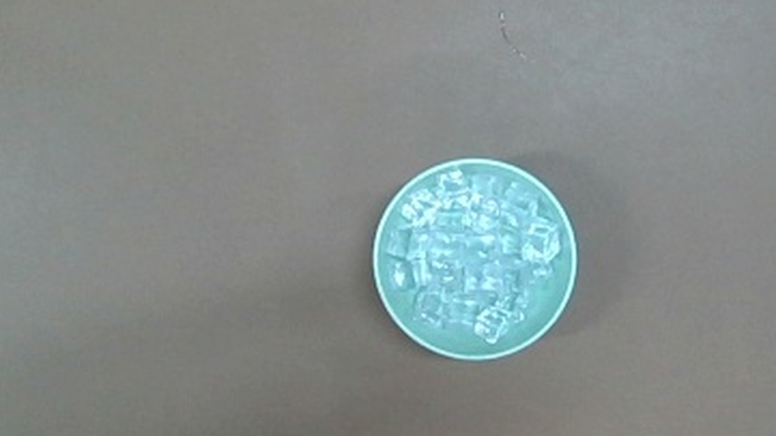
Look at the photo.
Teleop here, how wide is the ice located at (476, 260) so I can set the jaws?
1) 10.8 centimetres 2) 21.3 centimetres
1) 10.8 centimetres
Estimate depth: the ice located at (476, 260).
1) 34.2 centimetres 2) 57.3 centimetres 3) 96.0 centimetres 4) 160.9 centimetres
2) 57.3 centimetres
